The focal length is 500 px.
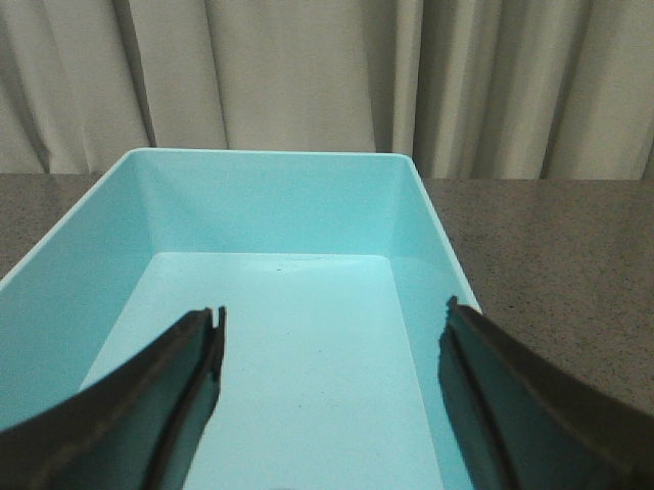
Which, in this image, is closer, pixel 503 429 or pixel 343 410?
pixel 503 429

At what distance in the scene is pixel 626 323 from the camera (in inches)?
15.99

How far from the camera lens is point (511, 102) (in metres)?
0.63

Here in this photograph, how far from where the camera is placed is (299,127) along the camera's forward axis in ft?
1.99

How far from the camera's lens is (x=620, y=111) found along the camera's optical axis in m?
0.62

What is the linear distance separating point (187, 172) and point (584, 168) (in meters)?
0.51

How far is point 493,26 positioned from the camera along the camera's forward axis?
0.59 meters

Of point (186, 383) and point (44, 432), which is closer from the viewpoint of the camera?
point (44, 432)

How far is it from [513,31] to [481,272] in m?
0.31

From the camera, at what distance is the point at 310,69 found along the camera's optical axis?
1.889ft

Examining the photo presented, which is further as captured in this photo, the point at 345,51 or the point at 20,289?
the point at 345,51

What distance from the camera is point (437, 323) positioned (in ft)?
0.99

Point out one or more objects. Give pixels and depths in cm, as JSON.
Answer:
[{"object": "large light turquoise-blue box", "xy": [276, 199], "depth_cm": 45.1}]

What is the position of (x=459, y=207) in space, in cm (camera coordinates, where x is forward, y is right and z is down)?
(58.9, 15.4, -1.7)

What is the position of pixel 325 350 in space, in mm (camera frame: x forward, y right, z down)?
(364, -2, 93)

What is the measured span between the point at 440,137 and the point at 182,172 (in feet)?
1.13

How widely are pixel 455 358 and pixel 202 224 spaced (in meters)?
0.39

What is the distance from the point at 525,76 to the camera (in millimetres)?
607
